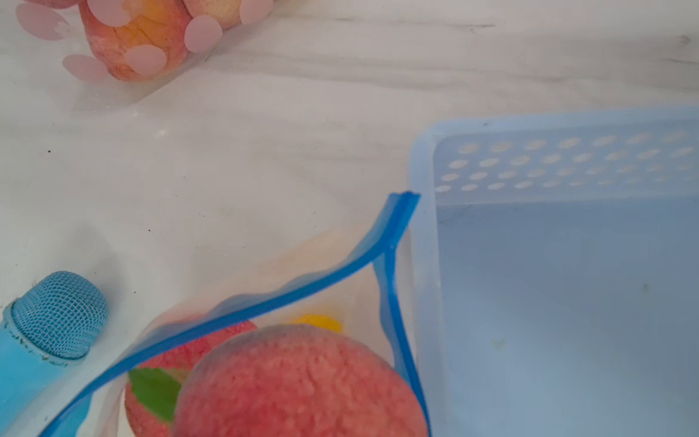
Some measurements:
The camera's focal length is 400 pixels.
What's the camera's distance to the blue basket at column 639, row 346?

It's roughly 23.5 cm from the lens.

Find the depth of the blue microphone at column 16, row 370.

The depth is 18.5 cm.

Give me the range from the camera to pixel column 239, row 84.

Roughly 27.5 cm from the viewpoint.

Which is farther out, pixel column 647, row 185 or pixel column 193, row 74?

Pixel column 193, row 74.

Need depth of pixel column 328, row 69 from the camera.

Its depth is about 27.9 cm.

